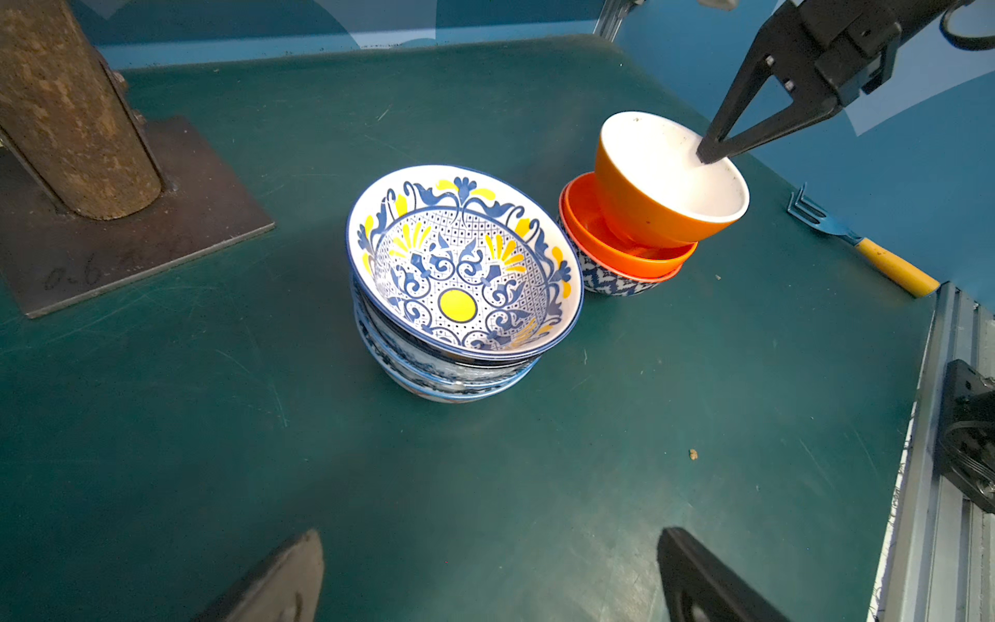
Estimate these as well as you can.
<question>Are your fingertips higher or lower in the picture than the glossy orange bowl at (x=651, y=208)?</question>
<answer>The fingertips are lower in the picture.</answer>
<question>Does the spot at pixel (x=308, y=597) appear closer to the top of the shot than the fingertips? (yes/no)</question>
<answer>No.</answer>
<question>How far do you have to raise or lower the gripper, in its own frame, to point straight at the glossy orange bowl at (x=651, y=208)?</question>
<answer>You'd move 53 millimeters up.</answer>
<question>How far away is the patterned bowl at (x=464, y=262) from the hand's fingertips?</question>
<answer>About 155 millimeters.</answer>
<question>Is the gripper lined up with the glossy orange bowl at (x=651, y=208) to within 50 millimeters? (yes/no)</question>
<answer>no</answer>
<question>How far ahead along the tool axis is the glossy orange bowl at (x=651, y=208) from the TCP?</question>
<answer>Close to 177 millimeters.</answer>
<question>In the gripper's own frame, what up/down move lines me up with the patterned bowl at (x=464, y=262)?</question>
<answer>It's 26 millimeters up in the gripper's frame.</answer>
